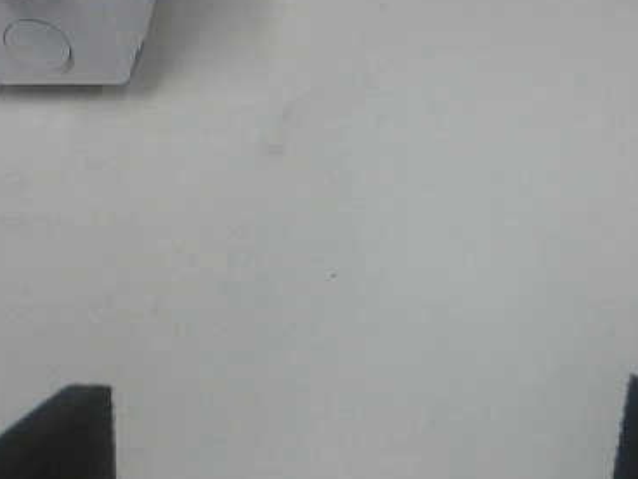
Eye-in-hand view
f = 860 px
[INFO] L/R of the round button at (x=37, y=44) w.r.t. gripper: Left
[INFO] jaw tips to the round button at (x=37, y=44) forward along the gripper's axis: 15.5 inches
